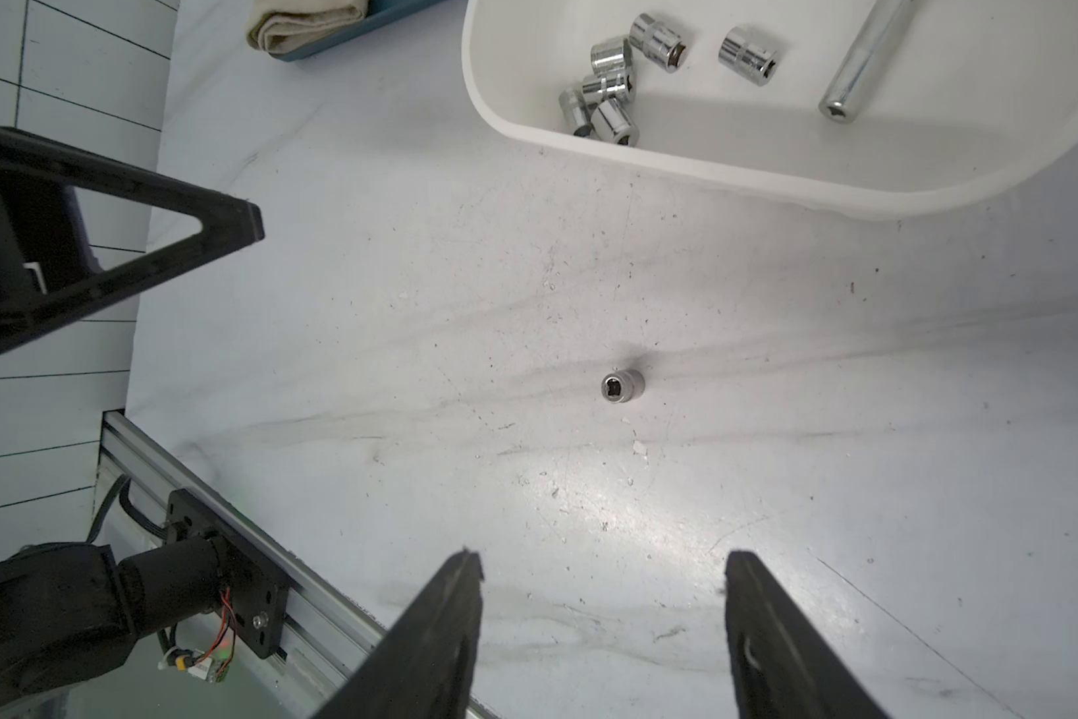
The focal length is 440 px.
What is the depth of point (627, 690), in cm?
24.1
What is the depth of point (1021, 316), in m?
0.174
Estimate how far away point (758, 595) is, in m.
0.080
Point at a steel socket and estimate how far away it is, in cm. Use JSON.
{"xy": [652, 36], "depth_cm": 23.2}
